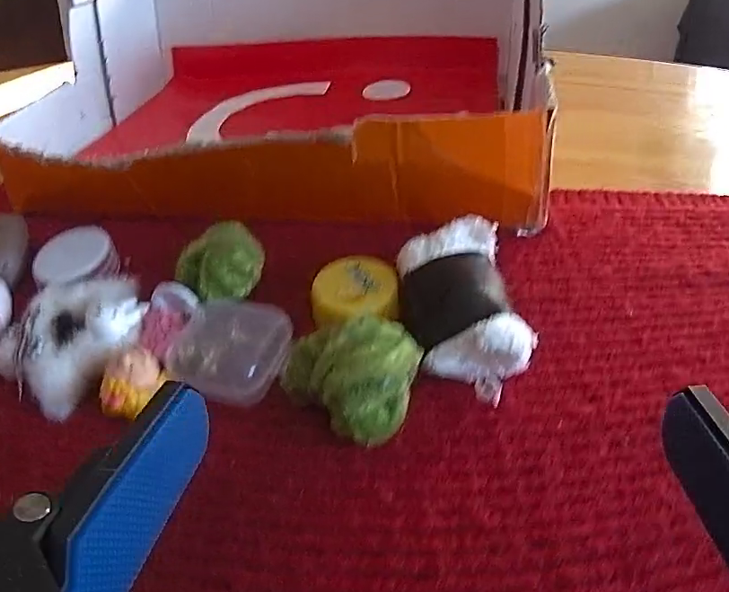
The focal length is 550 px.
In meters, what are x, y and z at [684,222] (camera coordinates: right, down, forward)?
(0.150, -0.033, 0.228)

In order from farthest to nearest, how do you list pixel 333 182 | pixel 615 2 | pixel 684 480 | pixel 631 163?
1. pixel 615 2
2. pixel 631 163
3. pixel 333 182
4. pixel 684 480

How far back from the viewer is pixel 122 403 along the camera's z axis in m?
0.169

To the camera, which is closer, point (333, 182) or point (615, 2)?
point (333, 182)

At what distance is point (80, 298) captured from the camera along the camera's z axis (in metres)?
0.193

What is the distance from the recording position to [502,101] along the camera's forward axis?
13.31 inches

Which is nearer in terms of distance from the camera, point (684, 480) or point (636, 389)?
point (684, 480)

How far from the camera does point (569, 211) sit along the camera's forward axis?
241 mm

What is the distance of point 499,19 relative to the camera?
1.186 ft

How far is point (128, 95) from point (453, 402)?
0.352 meters

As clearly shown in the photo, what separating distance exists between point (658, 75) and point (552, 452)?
39.1 cm

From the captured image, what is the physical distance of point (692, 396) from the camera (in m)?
0.090

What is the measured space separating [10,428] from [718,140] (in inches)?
16.21

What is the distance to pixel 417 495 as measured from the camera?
144 mm

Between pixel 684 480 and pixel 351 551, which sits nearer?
pixel 684 480

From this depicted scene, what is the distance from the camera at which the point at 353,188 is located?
0.777 ft

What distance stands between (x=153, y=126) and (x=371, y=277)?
0.816ft

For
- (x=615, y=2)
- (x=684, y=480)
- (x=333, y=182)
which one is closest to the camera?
(x=684, y=480)

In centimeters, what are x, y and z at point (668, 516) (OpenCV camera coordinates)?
(8.1, 6.3, 12.7)

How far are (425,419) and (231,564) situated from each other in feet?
0.233

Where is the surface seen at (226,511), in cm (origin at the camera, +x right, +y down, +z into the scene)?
(-3.9, 6.0, 14.4)

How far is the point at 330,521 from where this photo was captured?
0.460 feet

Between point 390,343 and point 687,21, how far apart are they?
4.678 ft
